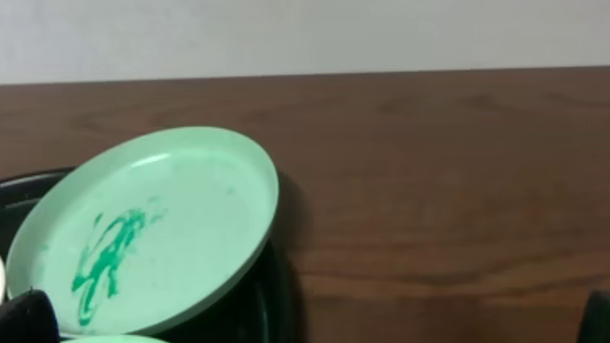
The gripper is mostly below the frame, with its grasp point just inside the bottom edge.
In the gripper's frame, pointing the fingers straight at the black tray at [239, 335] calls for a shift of 40 mm left and 149 mm down.
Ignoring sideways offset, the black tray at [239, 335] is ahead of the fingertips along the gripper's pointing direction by 152 mm.
